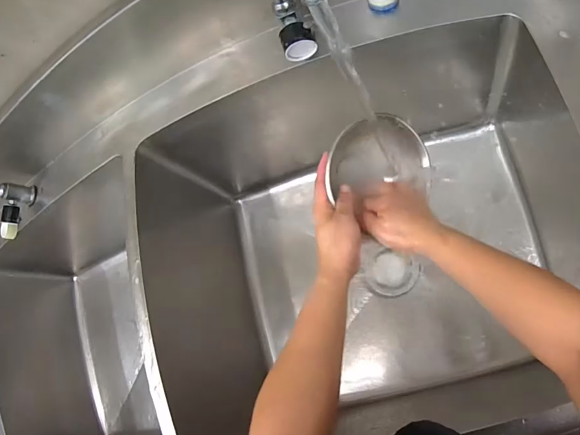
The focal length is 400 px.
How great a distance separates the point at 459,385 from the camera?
27.45 inches

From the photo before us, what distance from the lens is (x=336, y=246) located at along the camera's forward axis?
0.425 meters

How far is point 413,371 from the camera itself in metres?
0.722

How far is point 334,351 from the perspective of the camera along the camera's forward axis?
14.74 inches

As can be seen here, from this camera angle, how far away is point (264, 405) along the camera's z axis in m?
0.332

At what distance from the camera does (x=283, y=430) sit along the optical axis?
309 millimetres

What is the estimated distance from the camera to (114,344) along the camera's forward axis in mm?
1006

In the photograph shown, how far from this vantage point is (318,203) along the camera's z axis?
18.07 inches

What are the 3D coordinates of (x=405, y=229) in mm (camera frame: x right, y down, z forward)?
(123, 12, 415)

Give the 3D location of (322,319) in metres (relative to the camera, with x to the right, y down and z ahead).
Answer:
(0.031, 0.099, 0.381)

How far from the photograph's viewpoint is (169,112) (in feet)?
1.992
